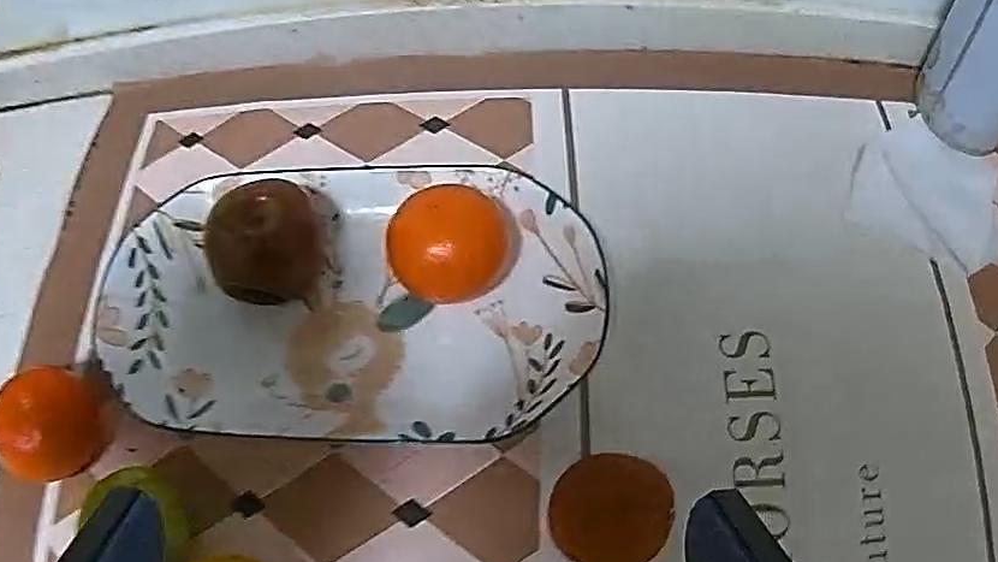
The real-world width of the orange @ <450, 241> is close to 2.4in.
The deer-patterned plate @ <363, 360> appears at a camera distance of 15.2in.
